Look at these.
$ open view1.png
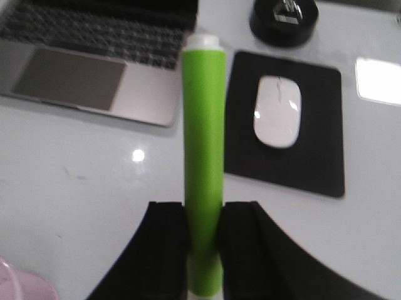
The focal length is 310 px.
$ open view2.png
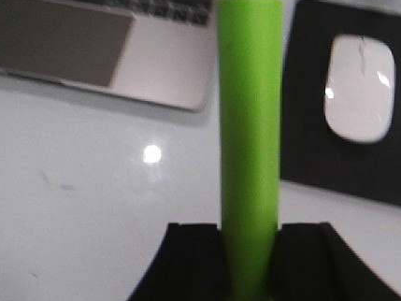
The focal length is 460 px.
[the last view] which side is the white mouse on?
right
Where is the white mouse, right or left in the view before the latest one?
right
